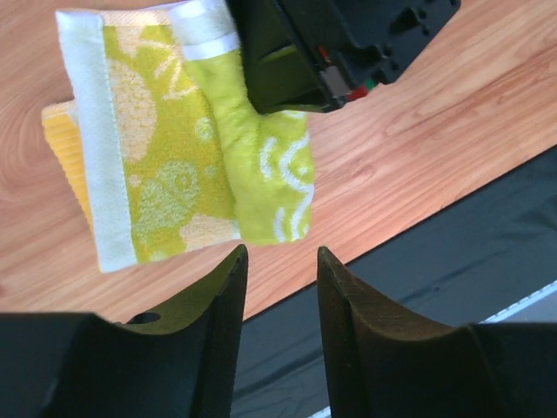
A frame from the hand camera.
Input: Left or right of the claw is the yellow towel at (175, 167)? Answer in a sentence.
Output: Relative to the gripper, the yellow towel at (175, 167) is on the left.
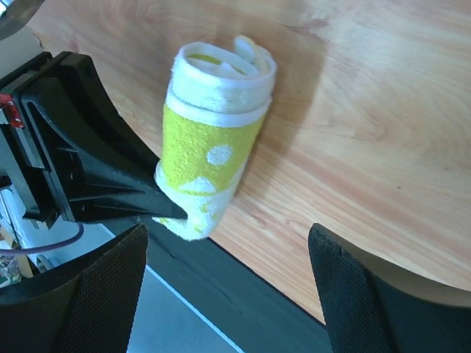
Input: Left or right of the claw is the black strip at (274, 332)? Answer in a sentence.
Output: Relative to the gripper, the black strip at (274, 332) is on the right.
